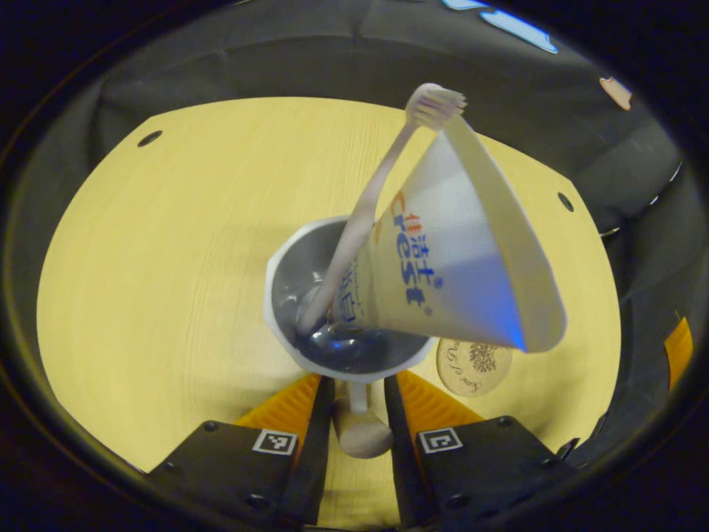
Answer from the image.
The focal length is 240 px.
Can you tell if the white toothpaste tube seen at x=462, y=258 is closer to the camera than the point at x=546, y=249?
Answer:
yes
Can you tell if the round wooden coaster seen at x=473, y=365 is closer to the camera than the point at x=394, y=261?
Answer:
no
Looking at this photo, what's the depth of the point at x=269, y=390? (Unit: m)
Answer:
About 0.175 meters from the camera.
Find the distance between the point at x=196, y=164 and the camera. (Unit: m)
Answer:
Somewhere near 0.266 meters.
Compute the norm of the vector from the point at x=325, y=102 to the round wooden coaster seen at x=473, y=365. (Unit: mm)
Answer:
roughly 565 millimeters
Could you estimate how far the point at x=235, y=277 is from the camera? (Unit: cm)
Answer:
Roughly 21.2 centimeters from the viewpoint.
